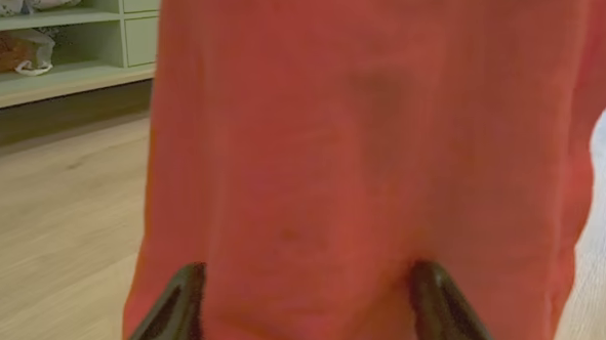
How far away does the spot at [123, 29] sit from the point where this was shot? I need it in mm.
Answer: 1539mm
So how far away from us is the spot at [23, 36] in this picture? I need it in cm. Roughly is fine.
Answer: 148cm
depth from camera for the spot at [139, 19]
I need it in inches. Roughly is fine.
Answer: 62in
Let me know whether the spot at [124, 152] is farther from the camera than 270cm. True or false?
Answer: false
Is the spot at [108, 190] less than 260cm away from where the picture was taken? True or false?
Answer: true
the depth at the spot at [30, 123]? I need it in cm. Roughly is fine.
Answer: 165cm
